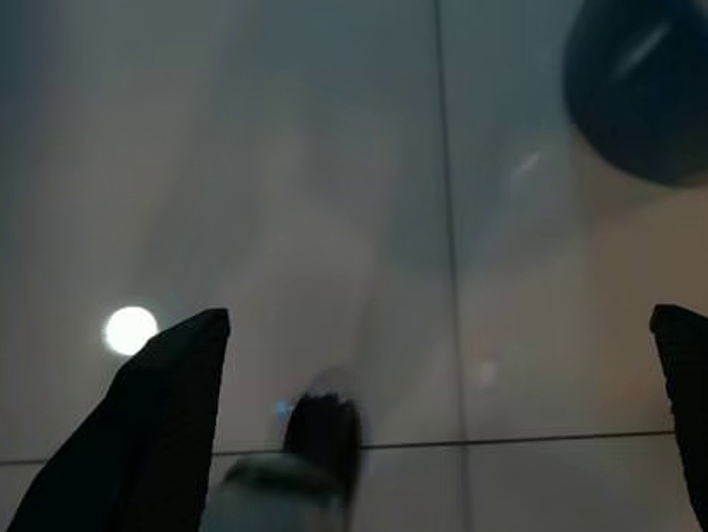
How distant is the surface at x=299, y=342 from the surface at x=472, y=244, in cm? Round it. 20 cm
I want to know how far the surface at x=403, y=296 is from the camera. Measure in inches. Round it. 27 in
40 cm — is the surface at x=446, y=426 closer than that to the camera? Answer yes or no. No
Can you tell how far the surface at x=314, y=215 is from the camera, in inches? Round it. 27 in
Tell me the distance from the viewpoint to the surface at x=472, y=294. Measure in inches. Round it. 27 in
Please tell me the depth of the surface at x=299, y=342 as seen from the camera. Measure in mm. 676 mm
